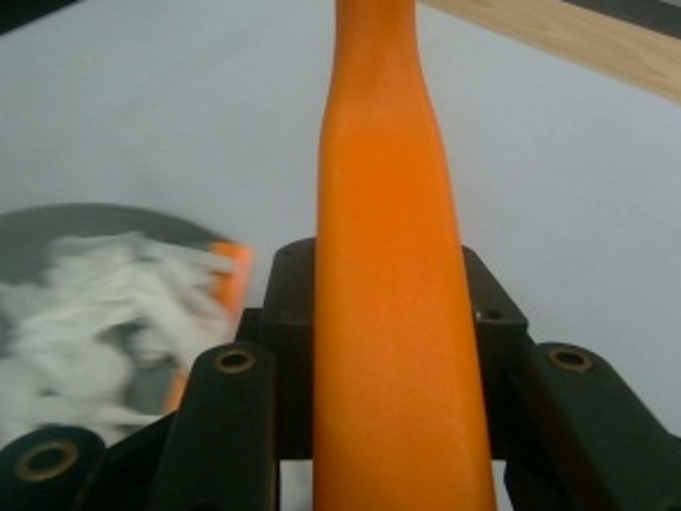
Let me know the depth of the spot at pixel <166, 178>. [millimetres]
approx. 267 millimetres
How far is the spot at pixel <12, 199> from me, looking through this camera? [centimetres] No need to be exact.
approx. 26 centimetres
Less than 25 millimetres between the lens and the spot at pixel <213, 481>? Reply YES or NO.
NO
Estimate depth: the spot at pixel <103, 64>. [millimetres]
approx. 334 millimetres
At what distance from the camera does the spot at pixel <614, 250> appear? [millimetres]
approx. 225 millimetres
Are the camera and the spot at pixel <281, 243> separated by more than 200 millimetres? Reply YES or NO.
YES
